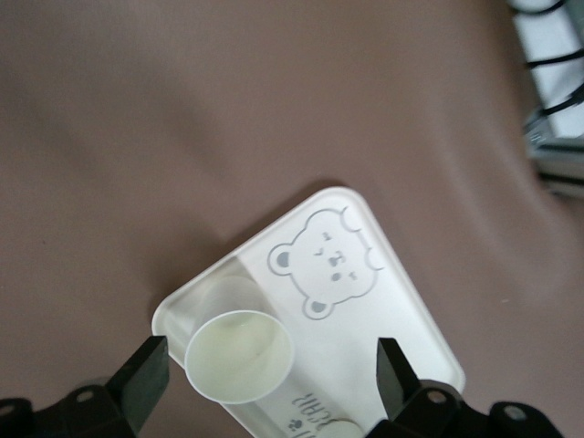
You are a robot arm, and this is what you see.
Q: Could you check which is nearer to the camera, point [239, 424] or point [357, 32]?
A: Point [357, 32].
Q: What's the camera's distance to point [39, 60]?
A: 245 mm.
Q: Farther one, point [158, 126] or point [367, 208]?
A: Point [367, 208].
Q: Between point [57, 342] and point [555, 103], which is at greater depth?
A: Point [555, 103].
Q: Can you estimate how far point [39, 60] is from point [57, 342]?
A: 224 mm.
Q: Measure point [158, 126] to point [357, 32], straight line.
A: 178 mm.
